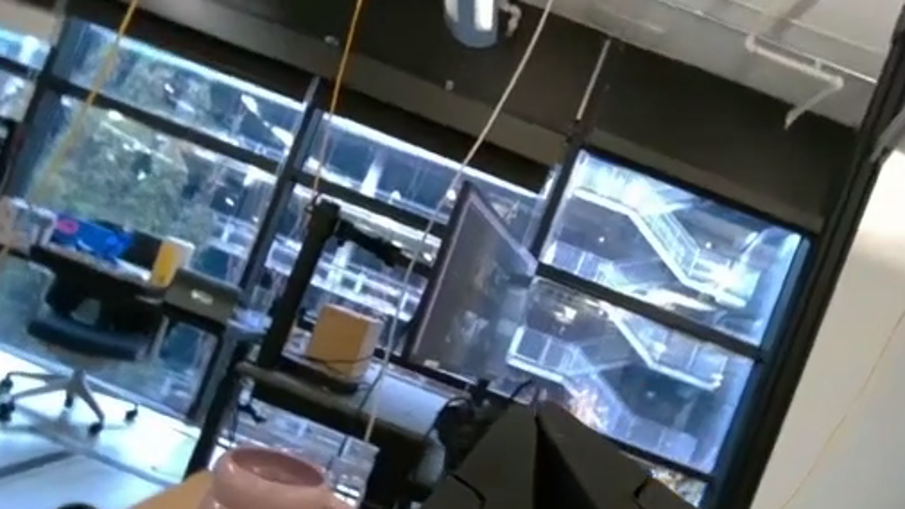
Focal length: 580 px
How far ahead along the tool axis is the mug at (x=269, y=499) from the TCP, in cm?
22.9 cm
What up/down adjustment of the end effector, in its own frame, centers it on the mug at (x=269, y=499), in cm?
down 18.5 cm
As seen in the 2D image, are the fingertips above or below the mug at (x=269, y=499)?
above
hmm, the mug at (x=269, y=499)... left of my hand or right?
left
